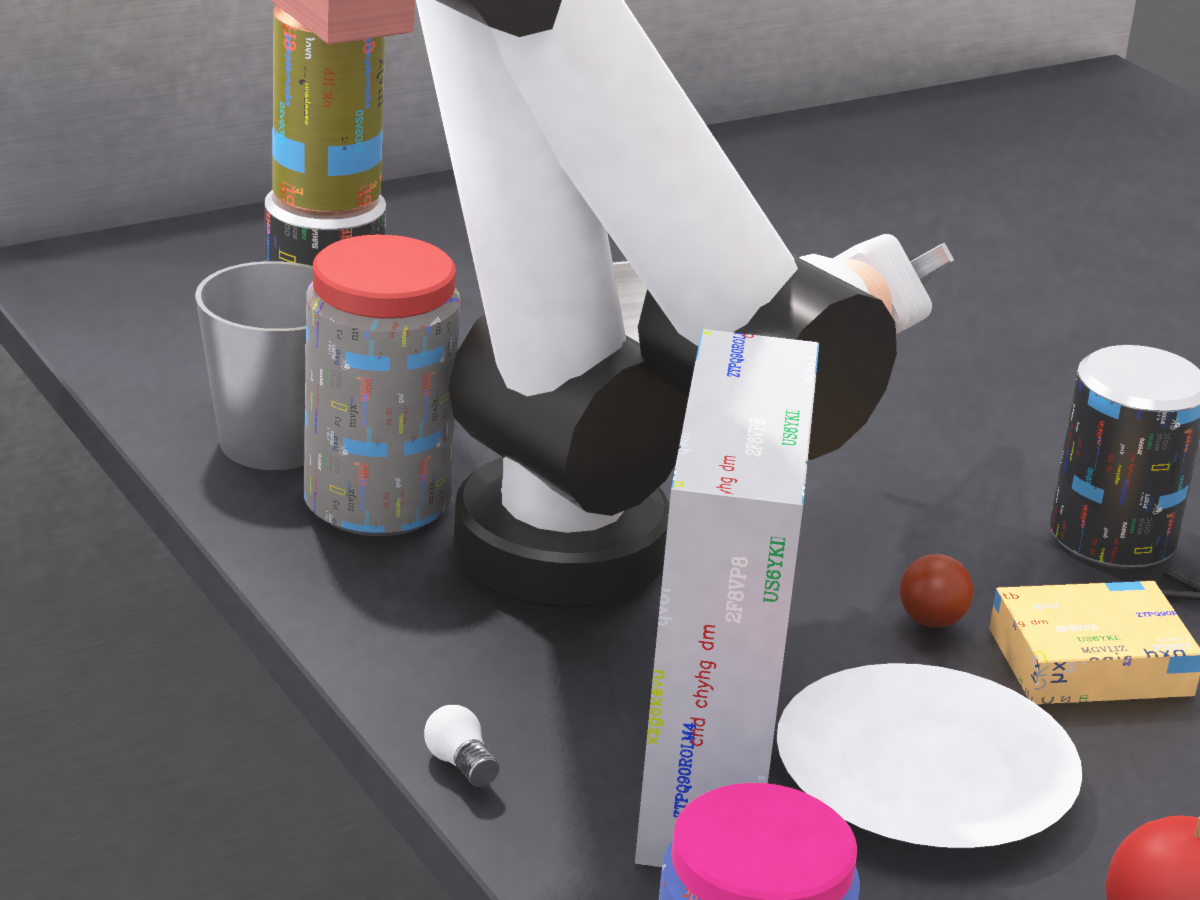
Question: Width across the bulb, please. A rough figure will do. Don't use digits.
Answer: two centimetres

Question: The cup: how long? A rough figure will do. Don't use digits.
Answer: twelve centimetres

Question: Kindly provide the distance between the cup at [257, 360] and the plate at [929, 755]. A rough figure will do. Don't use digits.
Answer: forty-four centimetres

